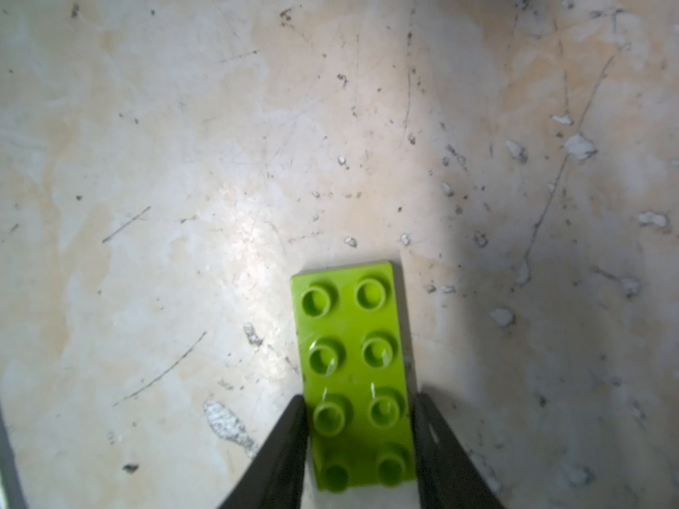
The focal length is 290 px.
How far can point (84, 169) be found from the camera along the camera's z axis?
0.327ft

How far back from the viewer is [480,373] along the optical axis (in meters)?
0.094

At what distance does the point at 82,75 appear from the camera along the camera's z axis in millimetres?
98

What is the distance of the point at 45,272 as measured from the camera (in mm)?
102

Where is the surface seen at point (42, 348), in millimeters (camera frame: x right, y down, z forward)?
(-101, 30, 103)

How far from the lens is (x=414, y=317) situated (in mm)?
94

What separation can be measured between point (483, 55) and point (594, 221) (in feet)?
0.206

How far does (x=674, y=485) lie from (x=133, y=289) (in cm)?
19.2

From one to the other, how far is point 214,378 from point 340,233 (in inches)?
2.48

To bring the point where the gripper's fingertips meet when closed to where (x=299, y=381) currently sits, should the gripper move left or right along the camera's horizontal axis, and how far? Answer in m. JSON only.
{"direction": "left", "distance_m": 0.018}

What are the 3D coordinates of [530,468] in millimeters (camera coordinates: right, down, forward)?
(64, 67, 94)

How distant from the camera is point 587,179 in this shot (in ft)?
0.293

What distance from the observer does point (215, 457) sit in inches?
3.97

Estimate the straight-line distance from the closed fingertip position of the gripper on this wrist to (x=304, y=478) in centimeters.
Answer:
2.8

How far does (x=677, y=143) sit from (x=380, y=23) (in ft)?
0.342

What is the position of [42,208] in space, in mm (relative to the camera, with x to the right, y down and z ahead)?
(-100, -15, 101)

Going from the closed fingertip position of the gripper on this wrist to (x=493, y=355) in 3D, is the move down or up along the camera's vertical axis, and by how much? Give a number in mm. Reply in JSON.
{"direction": "up", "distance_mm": 17}

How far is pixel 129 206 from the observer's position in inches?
3.91

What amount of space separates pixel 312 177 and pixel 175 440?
0.315 ft

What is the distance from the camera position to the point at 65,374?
0.103 meters

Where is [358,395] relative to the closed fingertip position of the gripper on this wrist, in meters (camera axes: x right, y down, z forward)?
(0.001, -0.009, -0.009)
